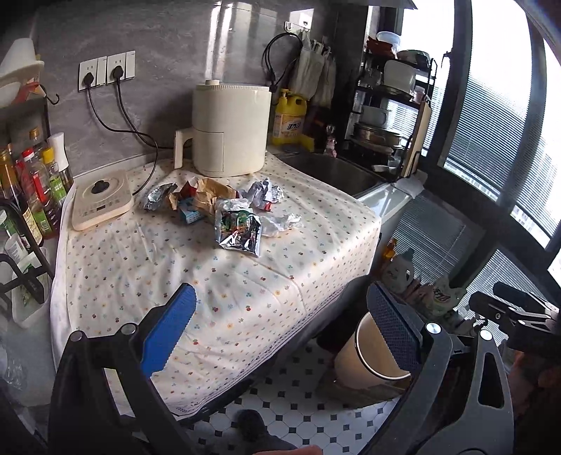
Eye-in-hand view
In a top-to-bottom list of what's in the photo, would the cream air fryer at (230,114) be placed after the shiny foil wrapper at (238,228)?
no
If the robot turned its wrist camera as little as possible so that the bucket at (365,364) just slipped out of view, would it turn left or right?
left
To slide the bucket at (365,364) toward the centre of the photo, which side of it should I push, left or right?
right
